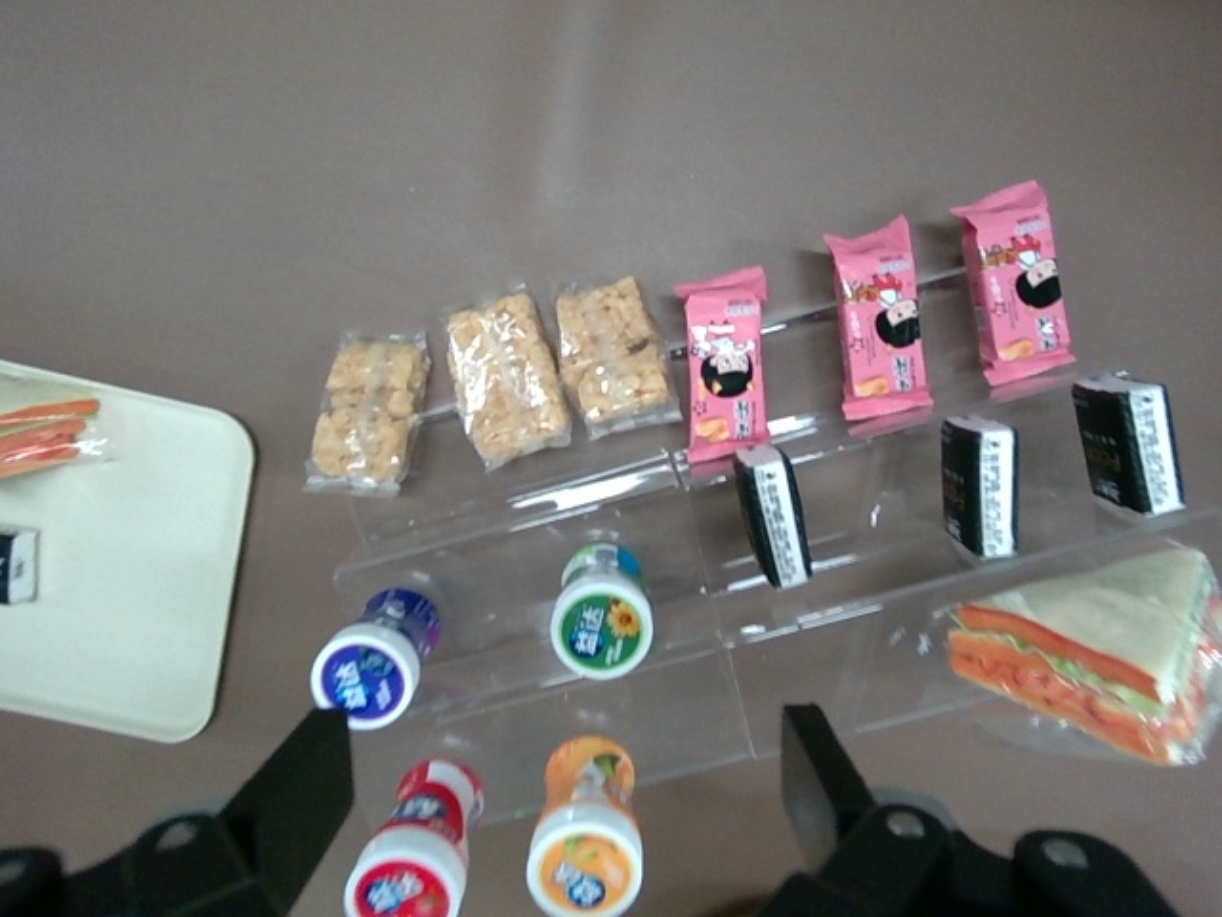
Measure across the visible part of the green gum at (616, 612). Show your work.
Actual size ≈ 5.4 cm
Opposite edges: (552, 612), (652, 612)
Apparent size = 652 - 552 = 100 px
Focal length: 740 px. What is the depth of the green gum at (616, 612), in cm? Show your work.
Depth = focal length · actual size / apparent size = 740 · 5.4 / 100 = 40.0 cm
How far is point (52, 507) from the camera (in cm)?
55.0
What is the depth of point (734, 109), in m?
0.513
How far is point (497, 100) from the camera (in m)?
0.511
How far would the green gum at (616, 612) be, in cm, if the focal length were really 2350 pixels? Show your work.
Depth = focal length · actual size / apparent size = 2350 · 5.4 / 100 = 126.9 cm
